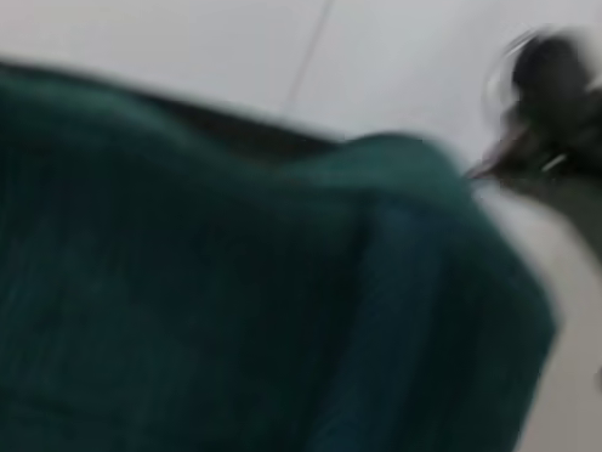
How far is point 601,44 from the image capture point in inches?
54.87

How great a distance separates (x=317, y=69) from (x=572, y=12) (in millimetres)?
681

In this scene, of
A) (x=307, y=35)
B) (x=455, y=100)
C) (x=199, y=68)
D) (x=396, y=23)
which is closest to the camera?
(x=199, y=68)

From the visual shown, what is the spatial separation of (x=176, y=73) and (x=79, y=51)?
0.09 m

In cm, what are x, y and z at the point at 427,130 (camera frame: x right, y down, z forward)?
(15.7, -11.8, 93.3)

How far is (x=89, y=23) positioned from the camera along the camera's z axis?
1.574 feet

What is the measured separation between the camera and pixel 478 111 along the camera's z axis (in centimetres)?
104.0

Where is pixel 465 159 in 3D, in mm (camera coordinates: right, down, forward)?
(229, -93, 1056)

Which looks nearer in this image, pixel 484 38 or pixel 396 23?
pixel 396 23

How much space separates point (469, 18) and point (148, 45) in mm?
518

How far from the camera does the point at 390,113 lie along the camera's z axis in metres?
0.84

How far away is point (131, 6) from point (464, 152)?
64.1 cm

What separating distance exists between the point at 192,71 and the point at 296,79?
137 millimetres

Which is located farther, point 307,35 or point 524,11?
point 524,11

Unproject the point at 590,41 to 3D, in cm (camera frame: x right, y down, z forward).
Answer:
(50.2, -32.0, 133.8)

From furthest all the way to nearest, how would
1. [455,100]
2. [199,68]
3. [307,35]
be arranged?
[455,100] > [307,35] > [199,68]

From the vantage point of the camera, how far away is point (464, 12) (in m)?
0.91

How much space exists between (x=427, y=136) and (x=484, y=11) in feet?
0.56

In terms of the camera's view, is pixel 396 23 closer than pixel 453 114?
Yes

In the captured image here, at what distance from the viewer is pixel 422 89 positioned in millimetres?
886

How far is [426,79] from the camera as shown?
2.908 ft

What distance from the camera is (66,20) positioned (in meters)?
0.47

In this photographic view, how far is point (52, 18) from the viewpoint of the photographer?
457 mm
